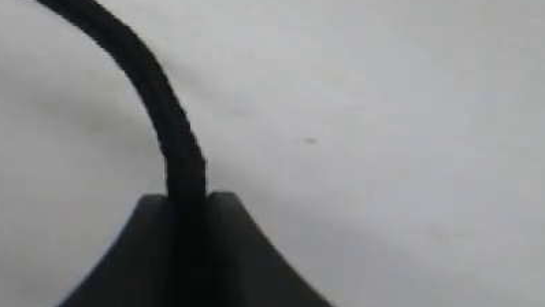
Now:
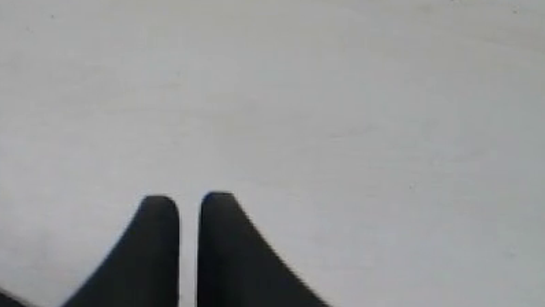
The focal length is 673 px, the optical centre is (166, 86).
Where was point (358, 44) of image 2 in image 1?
out of view
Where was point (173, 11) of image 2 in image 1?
out of view
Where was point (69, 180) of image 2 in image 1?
[235, 14]
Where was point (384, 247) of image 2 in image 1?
[540, 146]
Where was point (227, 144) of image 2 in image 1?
[410, 9]
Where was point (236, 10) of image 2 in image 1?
out of view
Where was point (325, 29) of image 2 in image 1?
out of view
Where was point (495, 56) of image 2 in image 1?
out of view
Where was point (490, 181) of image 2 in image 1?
out of view
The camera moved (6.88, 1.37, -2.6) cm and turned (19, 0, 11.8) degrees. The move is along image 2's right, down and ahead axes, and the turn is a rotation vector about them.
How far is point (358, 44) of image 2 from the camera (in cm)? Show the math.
Same point in image 1: out of view, so can't triangulate
Estimated depth ≈ 30.4 cm
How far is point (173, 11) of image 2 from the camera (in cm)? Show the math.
Same point in image 1: out of view, so can't triangulate
Estimated depth ≈ 30.5 cm
